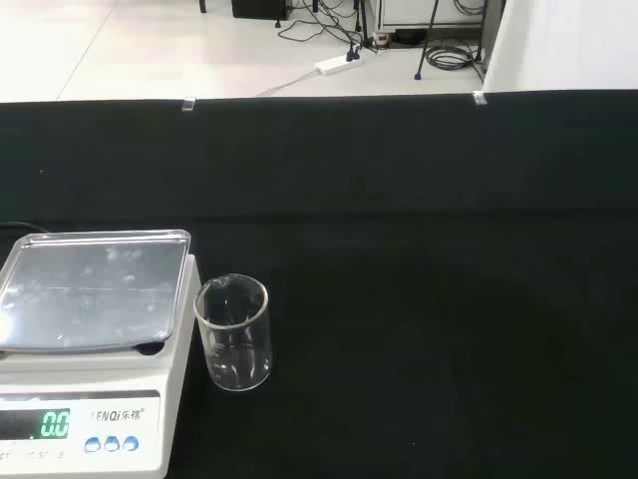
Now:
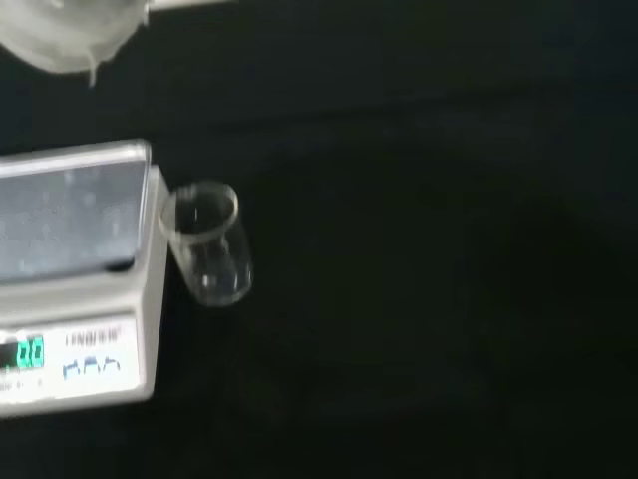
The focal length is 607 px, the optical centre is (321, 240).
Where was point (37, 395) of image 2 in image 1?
[57, 466]
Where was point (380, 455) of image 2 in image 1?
out of view
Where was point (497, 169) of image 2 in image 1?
[511, 285]
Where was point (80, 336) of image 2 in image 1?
[105, 412]
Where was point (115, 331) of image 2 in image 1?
[138, 410]
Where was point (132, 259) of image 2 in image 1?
[162, 341]
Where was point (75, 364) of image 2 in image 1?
[96, 439]
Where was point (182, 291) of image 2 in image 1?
[203, 375]
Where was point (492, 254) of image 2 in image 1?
[503, 369]
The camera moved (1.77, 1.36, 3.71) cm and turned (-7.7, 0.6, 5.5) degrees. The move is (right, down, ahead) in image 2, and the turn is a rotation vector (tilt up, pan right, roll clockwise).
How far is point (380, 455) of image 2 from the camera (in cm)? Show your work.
Same point in image 1: out of view, so can't triangulate
Depth by eye ≈ 46.2 cm
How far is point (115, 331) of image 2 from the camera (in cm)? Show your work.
Same point in image 1: (138, 410)
Lens distortion: small
Corrected for the turn = (138, 410) rotated by (7.7, -0.6, -5.5) degrees = (149, 342)
Disparity in x = 149 − 115 = 34 px
Pixels from centre = 149 − 321 = -172 px
Depth = (focal length × move right − pixels from centre × move ahead) / disparity = (607 × 1.77 − (-172) × 3.71) / 34 = (1074.39 − (-638.12)) / 34 = 1712.51 / 34 = 50.4 cm
